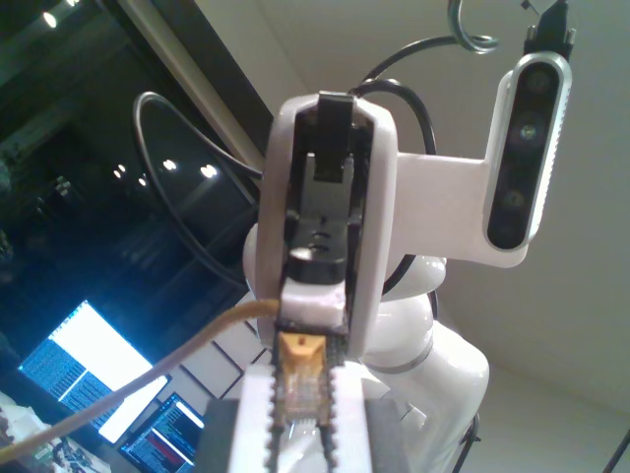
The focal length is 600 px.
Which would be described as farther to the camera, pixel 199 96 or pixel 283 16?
pixel 199 96

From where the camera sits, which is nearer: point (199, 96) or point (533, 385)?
point (199, 96)

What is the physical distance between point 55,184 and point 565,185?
2.243 m

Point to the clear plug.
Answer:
(300, 389)

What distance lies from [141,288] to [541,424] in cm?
212.6

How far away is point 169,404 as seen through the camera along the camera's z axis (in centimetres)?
215.3

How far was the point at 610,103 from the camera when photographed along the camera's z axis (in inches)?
67.46

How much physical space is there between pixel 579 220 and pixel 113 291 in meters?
2.122

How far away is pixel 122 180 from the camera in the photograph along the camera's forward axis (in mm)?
3007

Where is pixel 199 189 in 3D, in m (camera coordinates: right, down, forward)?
(-0.629, -0.276, 3.236)

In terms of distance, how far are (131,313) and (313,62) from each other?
4.938 ft

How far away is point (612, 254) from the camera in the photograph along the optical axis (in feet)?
7.061

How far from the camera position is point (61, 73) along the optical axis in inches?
112.20

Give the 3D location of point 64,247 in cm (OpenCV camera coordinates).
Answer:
(-120.2, 3.3, 288.8)

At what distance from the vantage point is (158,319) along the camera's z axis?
9.998 ft

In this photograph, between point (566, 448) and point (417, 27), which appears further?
point (566, 448)

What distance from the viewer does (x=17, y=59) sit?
108.61 inches

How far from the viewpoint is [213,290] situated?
10.421 ft
